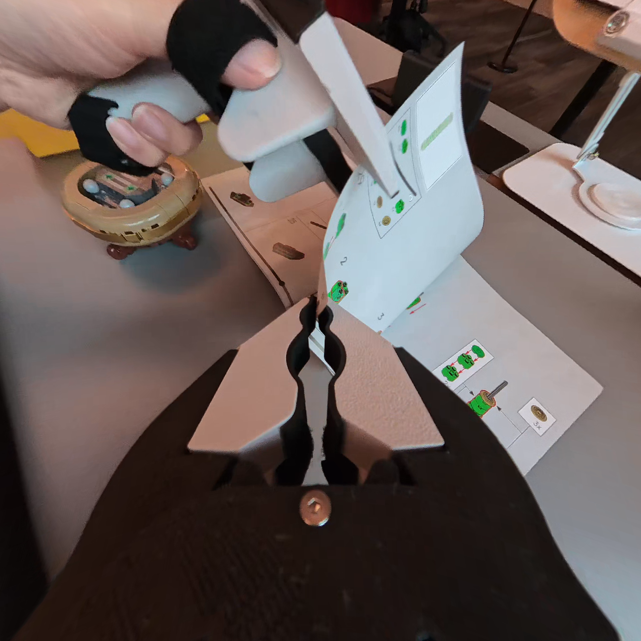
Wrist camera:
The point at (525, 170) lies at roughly 34 centimeters from the camera.
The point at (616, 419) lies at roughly 20 centimeters from the camera.
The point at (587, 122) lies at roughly 192 centimeters from the camera.
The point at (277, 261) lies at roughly 25 centimeters from the camera.
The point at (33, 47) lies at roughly 10 centimeters from the camera.
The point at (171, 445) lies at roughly 7 centimeters from the camera.
